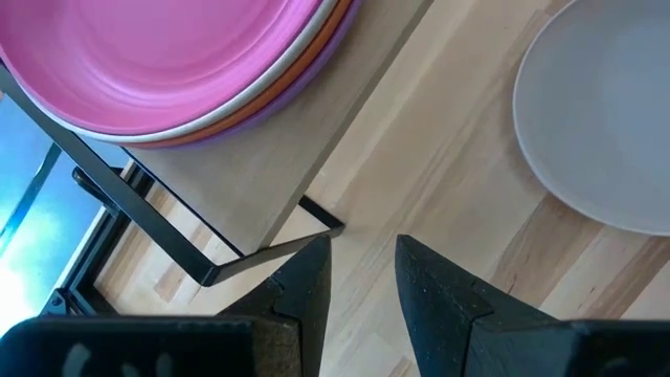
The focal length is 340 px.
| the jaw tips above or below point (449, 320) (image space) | Above |
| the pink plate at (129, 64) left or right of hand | Left |
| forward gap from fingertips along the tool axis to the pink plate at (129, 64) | 6.6cm |
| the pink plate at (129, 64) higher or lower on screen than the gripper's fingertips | Higher |
